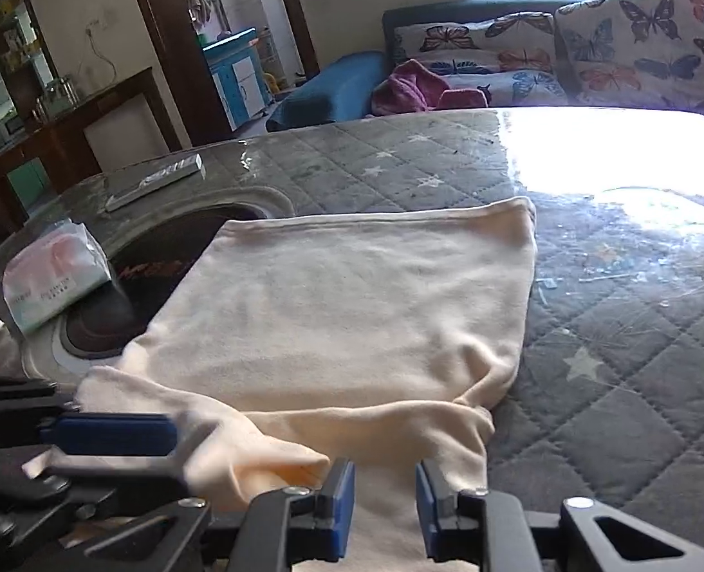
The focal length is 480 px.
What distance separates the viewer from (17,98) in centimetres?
265.0

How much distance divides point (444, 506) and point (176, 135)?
109.15 inches

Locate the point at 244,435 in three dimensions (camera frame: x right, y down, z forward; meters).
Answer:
(-0.052, 0.069, 0.215)

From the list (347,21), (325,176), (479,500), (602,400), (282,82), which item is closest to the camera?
(479,500)

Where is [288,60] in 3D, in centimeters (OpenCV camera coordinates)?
(-60.4, -210.7, 408.3)

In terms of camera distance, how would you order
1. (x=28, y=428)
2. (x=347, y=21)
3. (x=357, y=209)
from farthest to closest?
(x=347, y=21) > (x=357, y=209) > (x=28, y=428)

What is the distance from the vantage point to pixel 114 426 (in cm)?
18.9

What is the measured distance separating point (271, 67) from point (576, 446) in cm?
430.7

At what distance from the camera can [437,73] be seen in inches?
61.94

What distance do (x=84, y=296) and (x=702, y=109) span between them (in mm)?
1807

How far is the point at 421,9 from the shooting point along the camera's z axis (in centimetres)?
166.4

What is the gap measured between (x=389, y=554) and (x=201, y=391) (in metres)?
0.17

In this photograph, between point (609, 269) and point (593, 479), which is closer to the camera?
point (593, 479)

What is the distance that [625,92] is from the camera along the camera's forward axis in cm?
136.2

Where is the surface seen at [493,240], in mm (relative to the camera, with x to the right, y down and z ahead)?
(103, -35, 340)

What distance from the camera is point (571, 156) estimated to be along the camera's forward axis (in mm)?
424

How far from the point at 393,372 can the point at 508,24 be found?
1.69m

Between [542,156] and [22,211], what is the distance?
4.17m

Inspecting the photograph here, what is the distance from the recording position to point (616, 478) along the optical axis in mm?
179

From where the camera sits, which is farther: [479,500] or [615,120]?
[615,120]

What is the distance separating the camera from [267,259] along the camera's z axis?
0.40 m

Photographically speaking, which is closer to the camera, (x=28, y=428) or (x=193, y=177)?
(x=28, y=428)

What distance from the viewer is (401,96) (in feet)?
4.71
